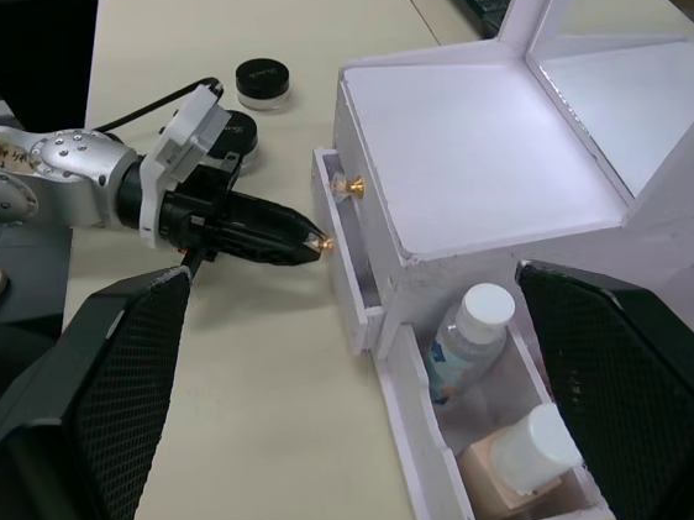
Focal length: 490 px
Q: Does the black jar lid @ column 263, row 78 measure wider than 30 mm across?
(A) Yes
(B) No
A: A
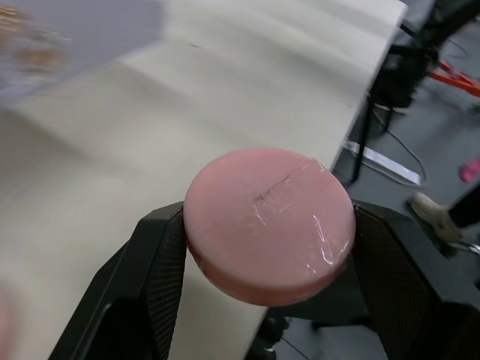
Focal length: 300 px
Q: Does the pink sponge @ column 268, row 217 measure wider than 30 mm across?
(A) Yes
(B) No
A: A
